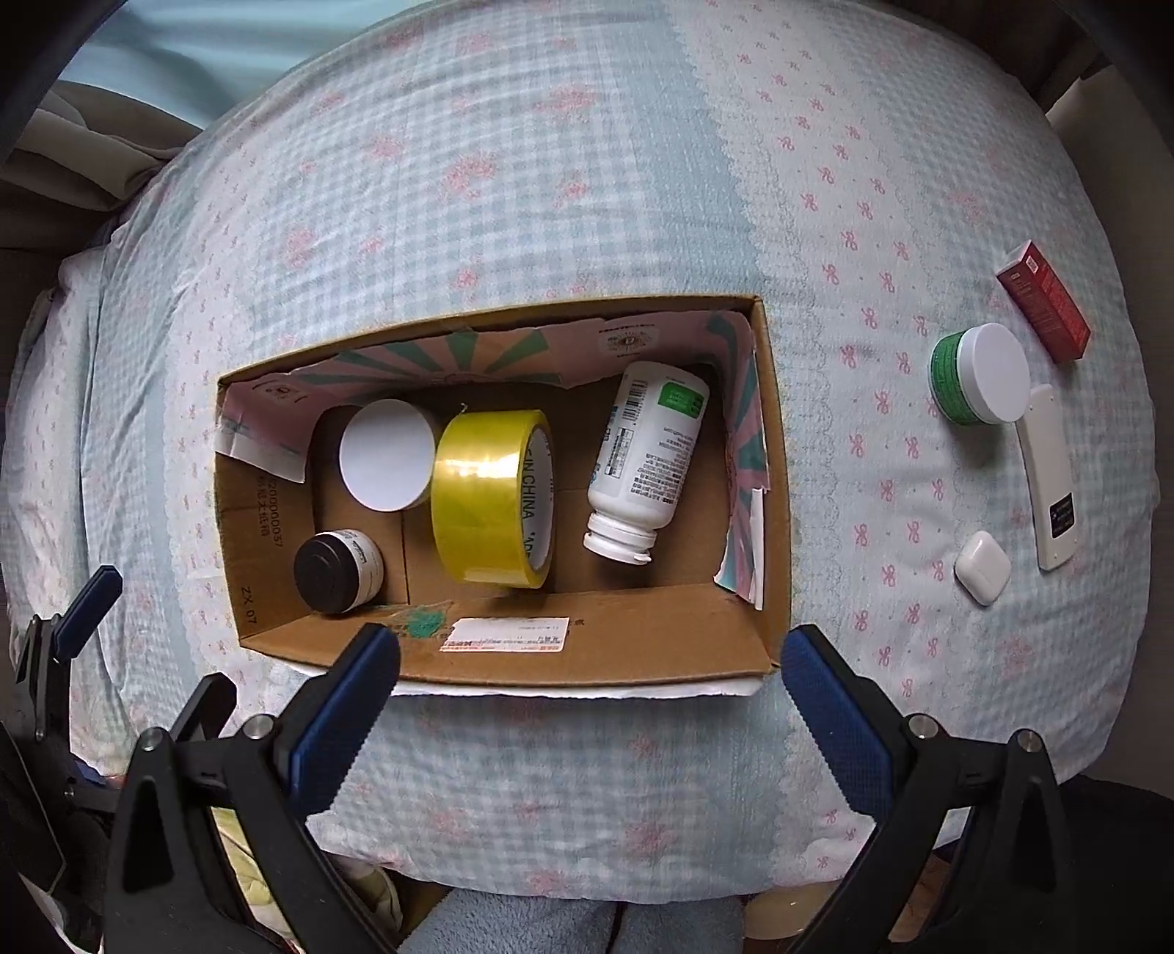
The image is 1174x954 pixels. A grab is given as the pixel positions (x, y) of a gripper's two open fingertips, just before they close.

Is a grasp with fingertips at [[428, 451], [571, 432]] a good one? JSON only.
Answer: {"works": true}

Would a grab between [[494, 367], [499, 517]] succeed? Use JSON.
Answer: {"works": false, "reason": "finger_hits_object"}

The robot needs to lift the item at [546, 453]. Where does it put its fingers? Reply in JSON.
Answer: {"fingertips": [[426, 514], [569, 495]]}

